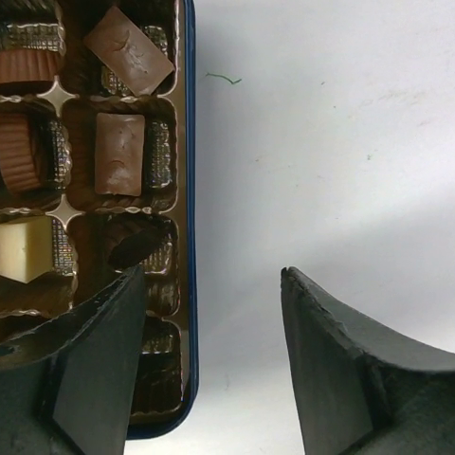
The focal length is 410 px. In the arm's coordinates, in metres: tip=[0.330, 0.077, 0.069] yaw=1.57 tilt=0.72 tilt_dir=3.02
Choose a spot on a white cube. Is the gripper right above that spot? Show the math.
White cube: pixel (22, 236)
Spot straight below the gripper: (200, 240)
Offset right in the picture ≈ -0.079 m
Offset up in the picture ≈ 0.008 m
Picture right, in the arm's axes = (cos(yaw), sin(yaw)) = (cos(1.57), sin(1.57)) = (0.001, 1.000)
Picture up, in the arm's axes = (-sin(yaw), cos(yaw)) = (-1.000, 0.001)
Move = offset right × picture right + offset up × picture up = -0.079 × (0.001, 1.000) + 0.008 × (-1.000, 0.001) = (-0.008, -0.079) m
Goal = tip + move = (0.330, 0.077) + (-0.008, -0.079) = (0.322, -0.002) m
Length of the move = √((-0.008)² + (-0.079)²) = 0.079 m
Lined up (within 0.02 m)? 0.079 ≥ 0.02, so no
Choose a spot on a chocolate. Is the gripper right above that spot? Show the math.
Chocolate: pixel (125, 49)
Spot straight below the gripper: (200, 240)
Offset right in the picture ≈ -0.033 m
Offset up in the picture ≈ 0.087 m
Picture right, in the arm's axes = (cos(yaw), sin(yaw)) = (cos(1.57), sin(1.57)) = (0.001, 1.000)
Picture up, in the arm's axes = (-sin(yaw), cos(yaw)) = (-1.000, 0.001)
Move = offset right × picture right + offset up × picture up = -0.033 × (0.001, 1.000) + 0.087 × (-1.000, 0.001) = (-0.087, -0.033) m
Goal = tip + move = (0.330, 0.077) + (-0.087, -0.033) = (0.243, 0.044) m
Length of the move = √((-0.087)² + (-0.033)²) = 0.093 m
Lined up (within 0.02 m)? 0.093 ≥ 0.02, so no
